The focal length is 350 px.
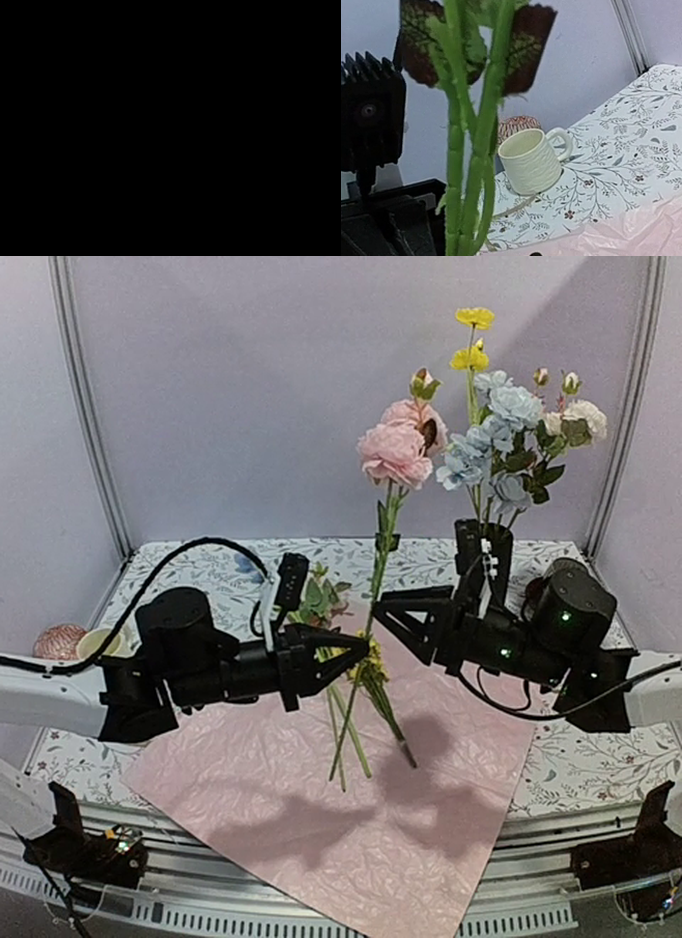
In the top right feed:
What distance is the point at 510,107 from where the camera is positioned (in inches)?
31.25

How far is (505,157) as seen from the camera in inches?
24.19

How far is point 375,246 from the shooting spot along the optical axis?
0.145 meters

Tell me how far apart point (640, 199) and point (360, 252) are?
1.490 feet

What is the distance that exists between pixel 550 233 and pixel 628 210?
124 mm

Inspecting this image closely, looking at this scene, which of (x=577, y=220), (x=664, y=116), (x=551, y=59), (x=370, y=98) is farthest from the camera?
(x=551, y=59)

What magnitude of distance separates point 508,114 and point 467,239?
70.8 centimetres

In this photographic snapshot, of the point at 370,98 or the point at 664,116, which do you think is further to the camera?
the point at 664,116

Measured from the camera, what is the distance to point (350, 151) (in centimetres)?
15.0

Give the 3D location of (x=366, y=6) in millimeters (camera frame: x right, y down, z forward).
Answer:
(-278, -233, 612)

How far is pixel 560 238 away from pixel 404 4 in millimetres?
476

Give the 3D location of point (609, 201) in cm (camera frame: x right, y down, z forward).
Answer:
(15.5, 11.6, 53.6)

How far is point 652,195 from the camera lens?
1.649ft

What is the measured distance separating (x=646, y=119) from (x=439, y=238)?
1.896ft

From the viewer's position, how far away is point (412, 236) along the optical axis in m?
0.154

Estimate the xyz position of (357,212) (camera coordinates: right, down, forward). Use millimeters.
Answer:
(-75, 44, 160)

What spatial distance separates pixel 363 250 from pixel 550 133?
1.711 feet

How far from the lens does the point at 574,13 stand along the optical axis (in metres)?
0.795

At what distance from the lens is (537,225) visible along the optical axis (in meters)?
0.557

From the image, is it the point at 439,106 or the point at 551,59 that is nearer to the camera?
the point at 439,106

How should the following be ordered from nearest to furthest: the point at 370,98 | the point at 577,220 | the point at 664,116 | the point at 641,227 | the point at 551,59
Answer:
the point at 370,98 → the point at 641,227 → the point at 577,220 → the point at 664,116 → the point at 551,59

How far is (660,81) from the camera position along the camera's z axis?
767mm
